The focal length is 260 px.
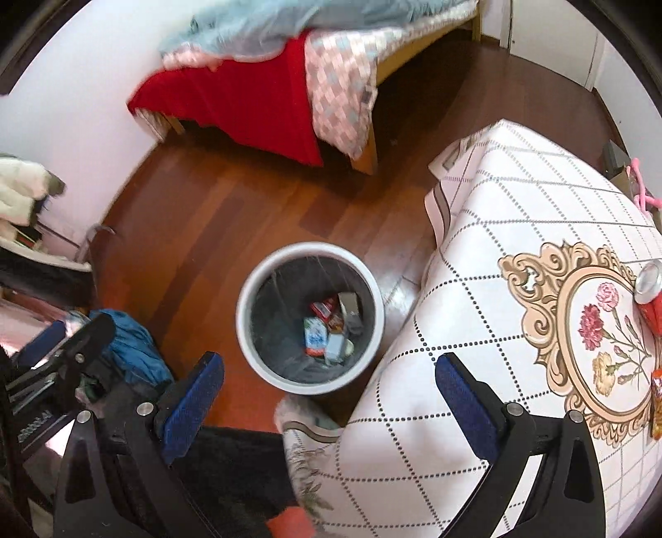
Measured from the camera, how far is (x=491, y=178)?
0.227 metres

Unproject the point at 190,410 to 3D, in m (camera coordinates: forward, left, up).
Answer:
(0.071, 0.048, -0.045)

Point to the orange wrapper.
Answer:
(657, 408)

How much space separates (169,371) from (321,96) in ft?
2.949

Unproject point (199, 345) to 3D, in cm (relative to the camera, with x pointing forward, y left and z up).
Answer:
(73.7, 42.3, -20.9)

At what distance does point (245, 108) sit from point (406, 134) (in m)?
0.592

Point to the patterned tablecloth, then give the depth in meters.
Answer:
(497, 248), 0.203 meters

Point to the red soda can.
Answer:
[652,294]

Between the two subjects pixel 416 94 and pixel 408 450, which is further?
pixel 416 94

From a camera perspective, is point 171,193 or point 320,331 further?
point 171,193

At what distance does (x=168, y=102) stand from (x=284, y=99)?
0.811m

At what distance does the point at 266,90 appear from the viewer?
55.3cm

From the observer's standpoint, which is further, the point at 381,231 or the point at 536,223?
the point at 381,231

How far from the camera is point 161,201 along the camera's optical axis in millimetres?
1051

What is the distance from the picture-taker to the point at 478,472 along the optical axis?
0.465 ft

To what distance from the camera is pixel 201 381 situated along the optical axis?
82 millimetres

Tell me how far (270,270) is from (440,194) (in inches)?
12.81

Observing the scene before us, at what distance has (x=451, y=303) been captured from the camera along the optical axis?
198mm

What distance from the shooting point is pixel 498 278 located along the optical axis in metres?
0.194

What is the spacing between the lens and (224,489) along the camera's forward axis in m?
0.203
